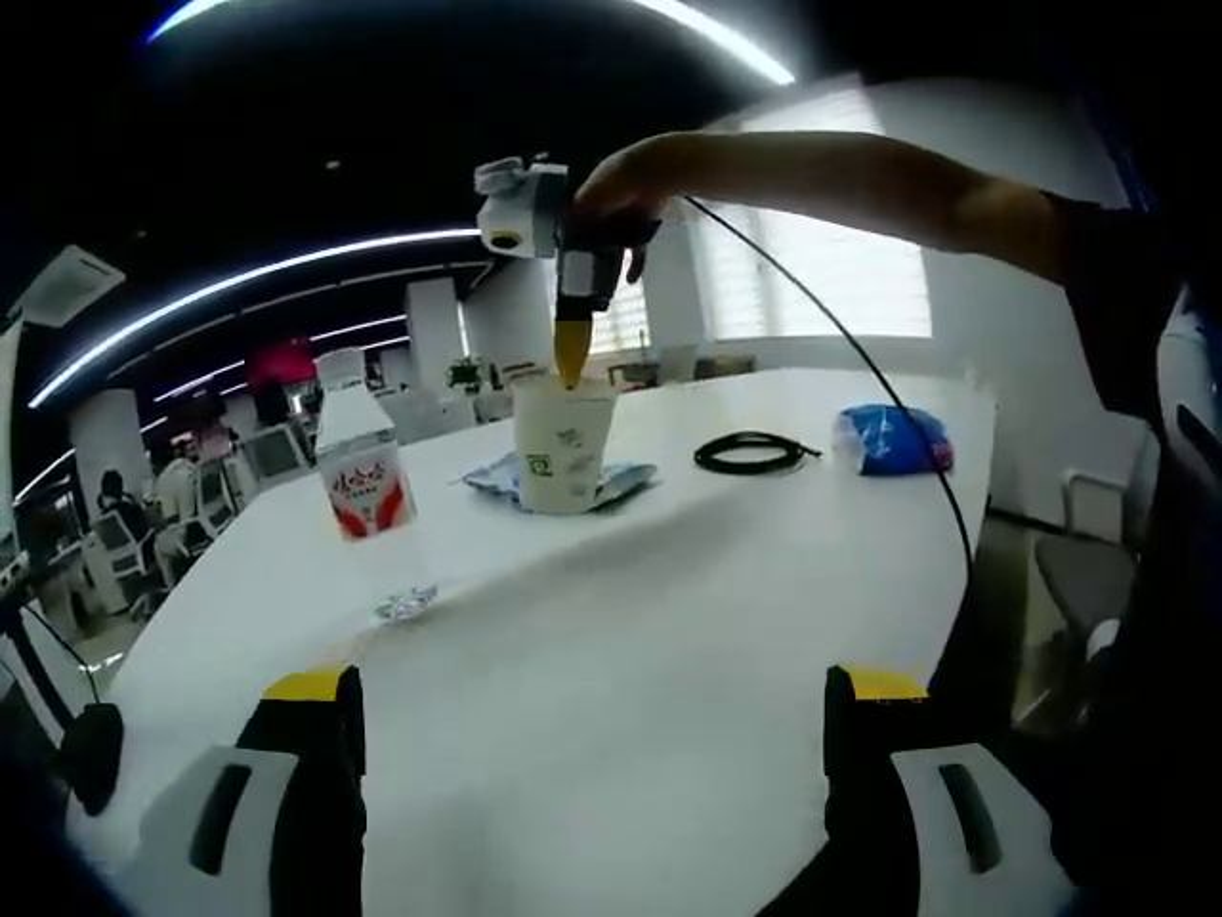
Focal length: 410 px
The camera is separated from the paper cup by 23.6 cm.
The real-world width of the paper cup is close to 5.5 cm.
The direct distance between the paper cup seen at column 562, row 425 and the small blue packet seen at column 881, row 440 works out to 34.3 cm.
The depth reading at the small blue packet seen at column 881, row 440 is 35.8 cm.
